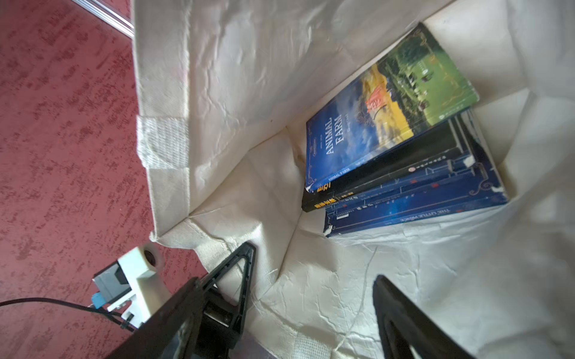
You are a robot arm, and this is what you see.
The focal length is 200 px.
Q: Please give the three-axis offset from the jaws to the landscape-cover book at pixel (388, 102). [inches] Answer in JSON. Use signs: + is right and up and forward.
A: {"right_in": 4.8, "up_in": 2.2, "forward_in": 7.4}
